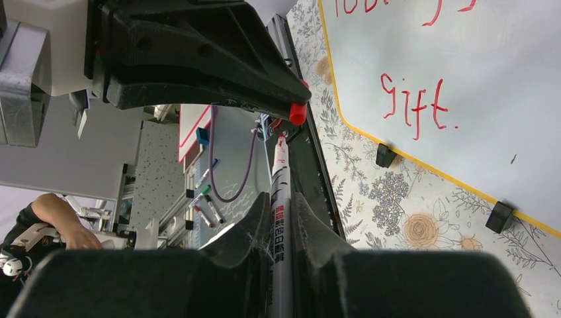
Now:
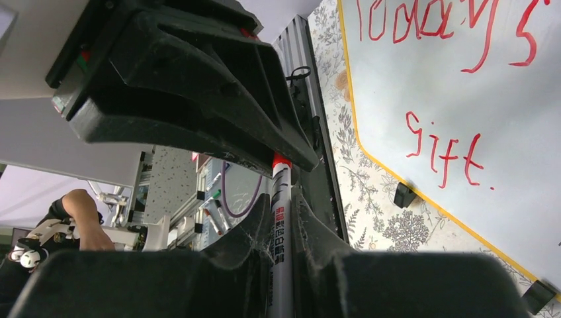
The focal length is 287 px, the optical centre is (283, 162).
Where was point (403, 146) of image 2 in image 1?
[380, 108]
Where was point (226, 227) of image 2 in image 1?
[218, 219]
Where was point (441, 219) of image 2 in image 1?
[418, 173]
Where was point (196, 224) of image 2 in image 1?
[187, 222]
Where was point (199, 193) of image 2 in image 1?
[188, 192]
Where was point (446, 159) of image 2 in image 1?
[417, 110]
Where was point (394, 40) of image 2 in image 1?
[366, 10]
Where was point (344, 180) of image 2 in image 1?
[329, 155]
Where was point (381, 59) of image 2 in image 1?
[356, 29]
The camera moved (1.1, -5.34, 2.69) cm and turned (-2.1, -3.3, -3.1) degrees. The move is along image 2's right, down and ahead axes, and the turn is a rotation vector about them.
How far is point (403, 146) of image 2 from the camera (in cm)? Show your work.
In image 1: (380, 108)
Lens distortion: small
With the camera's turn undone = (380, 108) rotated by (2.1, 3.3, 3.1) degrees = (403, 102)
Parallax in y = 102 - 146 = -44 px
Pixels from centre = 102 - 162 = -60 px
Depth = (focal length * move down - pixels from centre * move ahead) / parallax = (287 * (-5.34) - (-60) * 2.69) / (-44) = (-1532.58 - (-161.4)) / (-44) = -1371.18 / (-44) = 31.2 cm
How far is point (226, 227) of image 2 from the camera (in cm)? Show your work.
In image 1: (218, 219)
Lens distortion: small
With the camera's turn undone = (218, 219) rotated by (2.1, 3.3, 3.1) degrees = (233, 204)
Parallax in y = 204 - 227 = -23 px
Pixels from centre = 204 - 162 = 42 px
Depth = (focal length * move down - pixels from centre * move ahead) / parallax = (287 * (-5.34) - 42 * 2.69) / (-23) = (-1532.58 - 112.98) / (-23) = -1645.56 / (-23) = 71.5 cm
